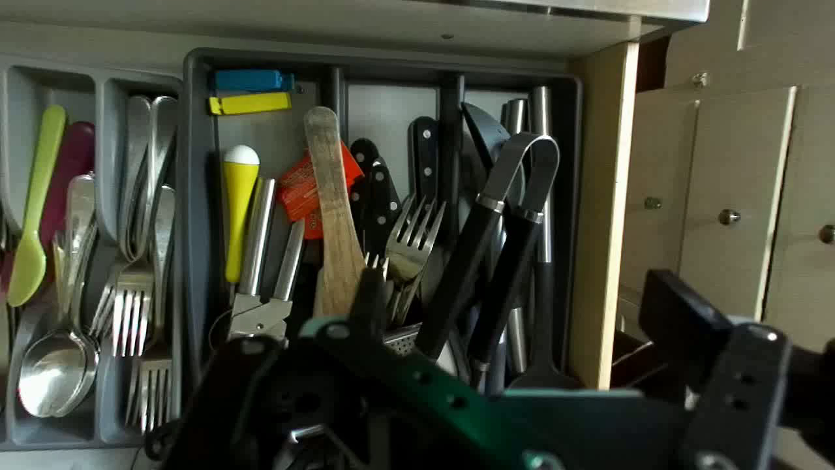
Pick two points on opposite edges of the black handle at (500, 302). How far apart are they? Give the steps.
Real size ≈ 13.2 cm
Edges: (483, 364), (525, 219)
Size in the image = √((525 - 483)² + (364 - 219)²) = 151 px
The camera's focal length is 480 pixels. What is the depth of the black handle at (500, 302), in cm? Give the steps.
Depth = focal length × real size / size in the image = 480 × 13.2 / 151 = 42.0 cm
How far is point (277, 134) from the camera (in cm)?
42.6
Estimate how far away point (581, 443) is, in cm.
8.3
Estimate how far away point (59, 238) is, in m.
0.395
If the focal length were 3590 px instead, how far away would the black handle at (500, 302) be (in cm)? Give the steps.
Depth = focal length × real size / size in the image = 3590 × 13.2 / 151 = 313.8 cm
